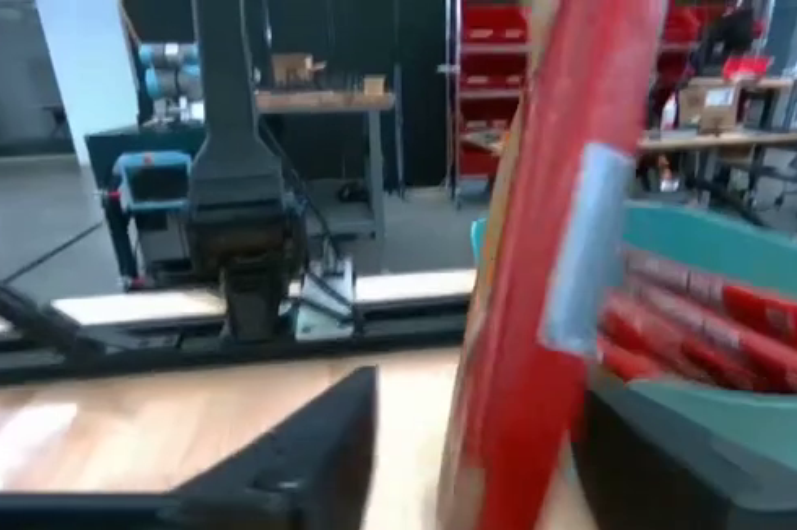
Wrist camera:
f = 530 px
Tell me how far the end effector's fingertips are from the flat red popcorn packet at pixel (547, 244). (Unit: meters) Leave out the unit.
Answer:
0.046
